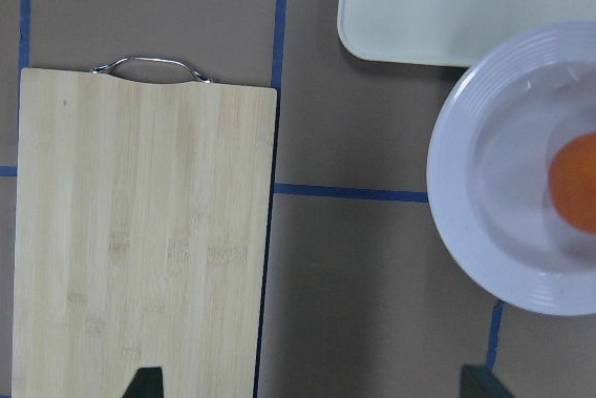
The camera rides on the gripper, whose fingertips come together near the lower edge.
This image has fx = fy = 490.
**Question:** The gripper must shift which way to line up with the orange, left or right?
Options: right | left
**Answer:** right

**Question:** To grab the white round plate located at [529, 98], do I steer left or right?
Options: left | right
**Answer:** right

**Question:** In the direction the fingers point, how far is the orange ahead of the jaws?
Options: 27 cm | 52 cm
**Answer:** 27 cm

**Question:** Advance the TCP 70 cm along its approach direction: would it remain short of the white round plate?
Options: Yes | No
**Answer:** No

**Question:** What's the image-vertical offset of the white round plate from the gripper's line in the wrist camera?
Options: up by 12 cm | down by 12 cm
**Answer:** up by 12 cm

